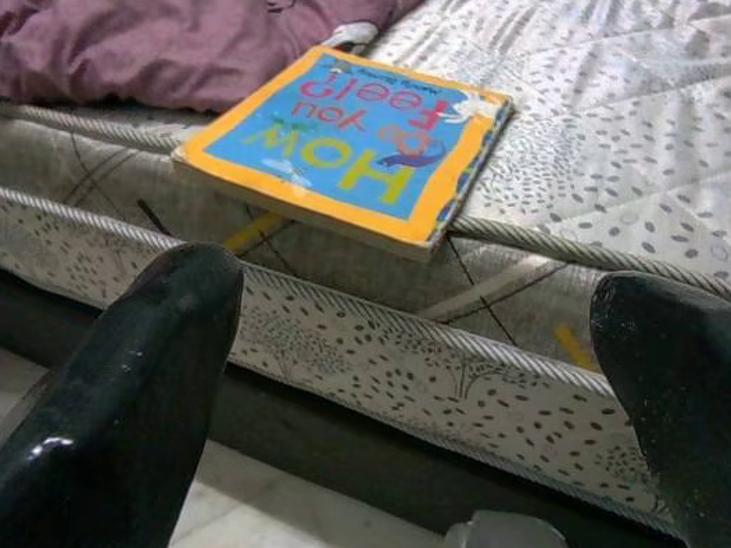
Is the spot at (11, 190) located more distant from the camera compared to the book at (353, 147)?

Yes

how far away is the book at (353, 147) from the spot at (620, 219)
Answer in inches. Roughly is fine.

7

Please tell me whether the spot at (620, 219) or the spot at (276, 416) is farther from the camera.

spot at (276, 416)

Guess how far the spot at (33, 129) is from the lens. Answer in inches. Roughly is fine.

16

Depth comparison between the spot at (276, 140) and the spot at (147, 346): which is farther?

spot at (276, 140)

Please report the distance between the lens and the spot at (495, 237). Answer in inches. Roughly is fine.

12

